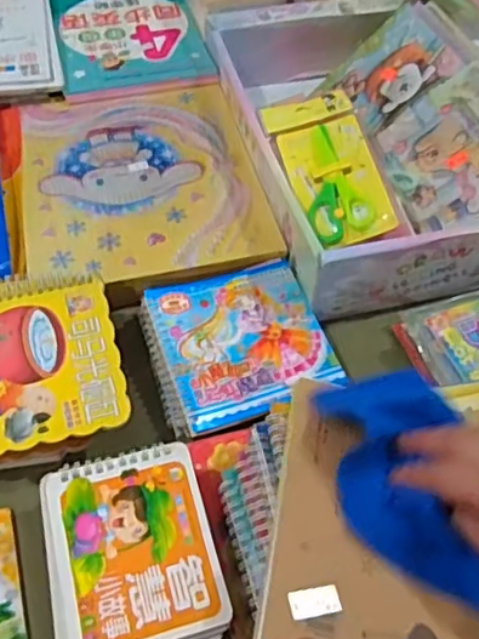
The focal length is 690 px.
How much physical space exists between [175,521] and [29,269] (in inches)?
11.15

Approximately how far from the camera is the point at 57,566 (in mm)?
479

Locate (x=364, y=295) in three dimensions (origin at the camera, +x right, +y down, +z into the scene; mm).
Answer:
(117, -23, 651)

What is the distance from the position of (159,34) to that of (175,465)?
1.944 feet

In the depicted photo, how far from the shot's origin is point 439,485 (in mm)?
441

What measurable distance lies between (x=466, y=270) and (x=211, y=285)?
24.3cm

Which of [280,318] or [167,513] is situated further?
[280,318]

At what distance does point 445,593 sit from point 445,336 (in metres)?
0.242

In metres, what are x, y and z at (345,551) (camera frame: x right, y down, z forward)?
(0.067, 0.147, 0.449)

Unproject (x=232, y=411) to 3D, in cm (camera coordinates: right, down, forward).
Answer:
(-0.6, 7.8, 59.5)

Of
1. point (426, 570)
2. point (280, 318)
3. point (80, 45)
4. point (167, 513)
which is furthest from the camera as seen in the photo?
point (80, 45)

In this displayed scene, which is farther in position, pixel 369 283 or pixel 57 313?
pixel 369 283

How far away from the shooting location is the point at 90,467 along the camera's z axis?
0.504 metres

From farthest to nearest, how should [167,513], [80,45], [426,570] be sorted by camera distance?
1. [80,45]
2. [167,513]
3. [426,570]

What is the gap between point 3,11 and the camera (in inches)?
33.33

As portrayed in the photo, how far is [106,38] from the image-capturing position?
86.3 cm

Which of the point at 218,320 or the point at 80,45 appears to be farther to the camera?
the point at 80,45

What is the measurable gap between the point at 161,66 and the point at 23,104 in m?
0.172

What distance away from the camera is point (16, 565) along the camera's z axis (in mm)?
521

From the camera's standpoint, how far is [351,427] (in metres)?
0.499

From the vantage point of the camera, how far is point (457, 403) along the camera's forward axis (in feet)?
1.729

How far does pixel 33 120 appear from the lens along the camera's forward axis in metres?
0.770

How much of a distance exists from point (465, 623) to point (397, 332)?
28.6 centimetres
